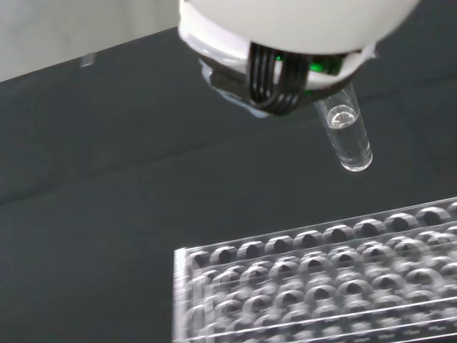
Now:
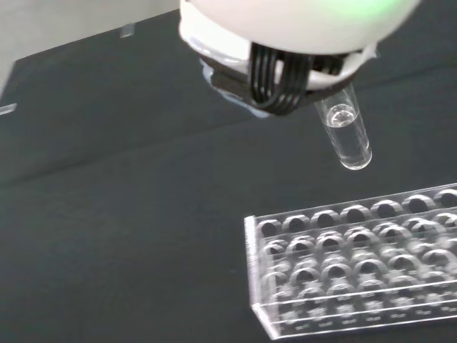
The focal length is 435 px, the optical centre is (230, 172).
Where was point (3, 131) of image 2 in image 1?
out of view
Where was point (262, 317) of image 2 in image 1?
out of view
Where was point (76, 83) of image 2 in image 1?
[33, 112]
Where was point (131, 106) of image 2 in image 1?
[84, 135]
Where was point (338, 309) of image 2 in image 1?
[267, 339]
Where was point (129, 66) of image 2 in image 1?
[86, 96]
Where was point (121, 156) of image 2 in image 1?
[70, 187]
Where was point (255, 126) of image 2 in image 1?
[202, 155]
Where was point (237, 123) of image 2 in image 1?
[185, 153]
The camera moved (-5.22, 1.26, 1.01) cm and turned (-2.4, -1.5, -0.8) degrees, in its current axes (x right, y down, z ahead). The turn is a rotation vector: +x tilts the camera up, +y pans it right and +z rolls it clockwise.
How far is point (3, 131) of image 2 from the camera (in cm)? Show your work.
Match in image 1: out of view, so can't triangulate
Depth by eye ≈ 69.7 cm
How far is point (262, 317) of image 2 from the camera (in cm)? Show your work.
Match in image 1: out of view, so can't triangulate
Depth by eye ≈ 34.5 cm
